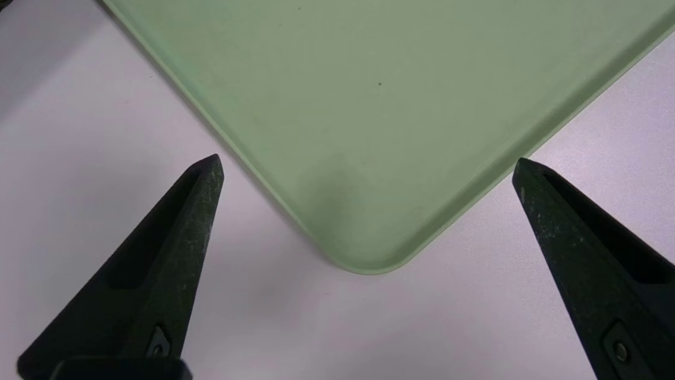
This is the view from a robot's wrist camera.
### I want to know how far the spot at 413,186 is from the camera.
About 9.1 inches

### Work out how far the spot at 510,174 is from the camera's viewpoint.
About 9.1 inches

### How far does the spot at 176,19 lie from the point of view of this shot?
About 9.1 inches

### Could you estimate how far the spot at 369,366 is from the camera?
About 9.3 inches

